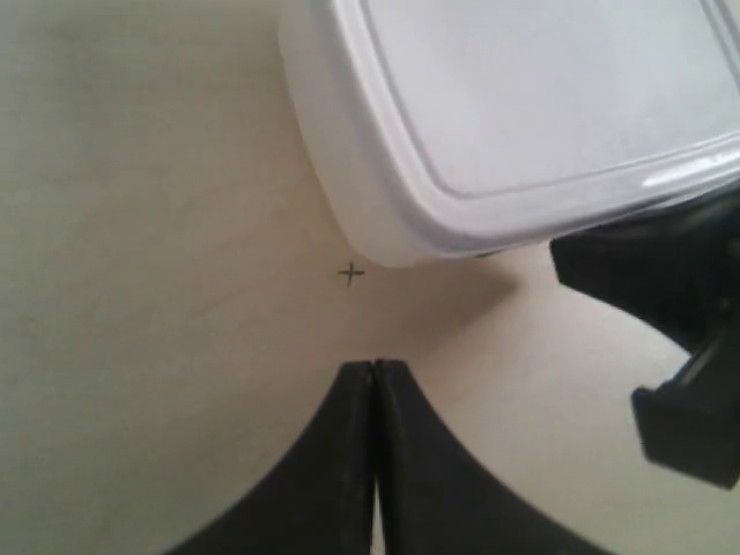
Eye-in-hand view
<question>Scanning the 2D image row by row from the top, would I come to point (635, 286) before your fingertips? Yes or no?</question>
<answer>Yes.</answer>
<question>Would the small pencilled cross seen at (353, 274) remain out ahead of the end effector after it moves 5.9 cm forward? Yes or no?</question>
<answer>Yes.</answer>
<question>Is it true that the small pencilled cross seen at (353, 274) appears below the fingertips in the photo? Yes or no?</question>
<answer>No.</answer>
